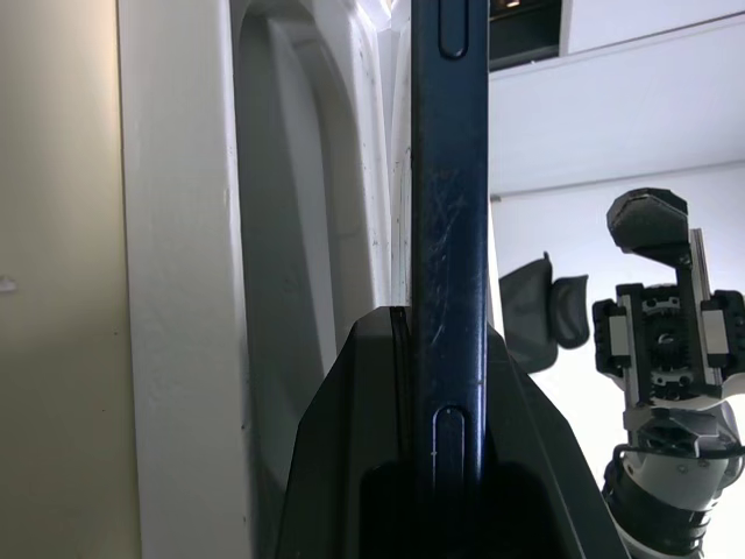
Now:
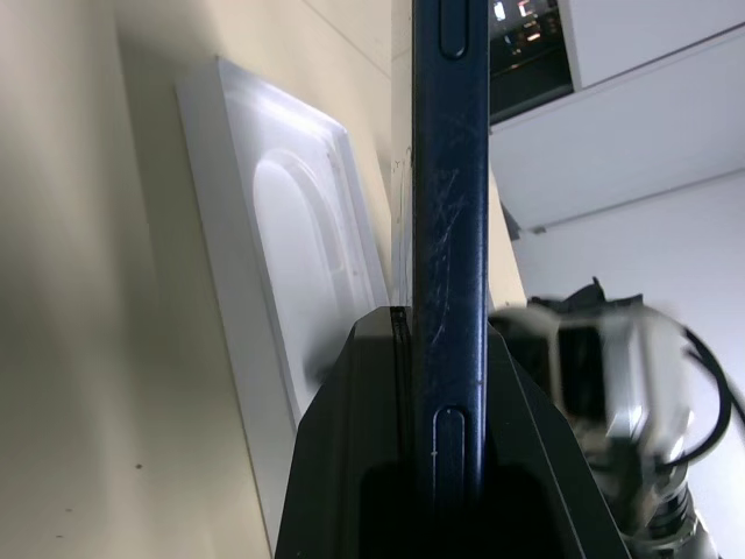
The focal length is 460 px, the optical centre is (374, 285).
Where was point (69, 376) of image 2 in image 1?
out of view
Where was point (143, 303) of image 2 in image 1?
out of view
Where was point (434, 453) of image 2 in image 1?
on the gripper
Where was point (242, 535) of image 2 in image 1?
out of view
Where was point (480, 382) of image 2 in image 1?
on the gripper
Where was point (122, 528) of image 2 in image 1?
out of view
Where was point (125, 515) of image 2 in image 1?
out of view
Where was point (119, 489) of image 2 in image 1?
out of view
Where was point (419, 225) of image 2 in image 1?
on the gripper
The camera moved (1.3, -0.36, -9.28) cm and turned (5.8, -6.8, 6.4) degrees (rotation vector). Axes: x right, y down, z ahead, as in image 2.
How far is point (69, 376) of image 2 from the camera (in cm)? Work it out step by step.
In image 1: out of view, so can't triangulate
Depth by eye ≈ 11.7 cm
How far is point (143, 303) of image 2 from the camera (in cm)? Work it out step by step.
In image 1: out of view, so can't triangulate
Depth by eye ≈ 14.2 cm
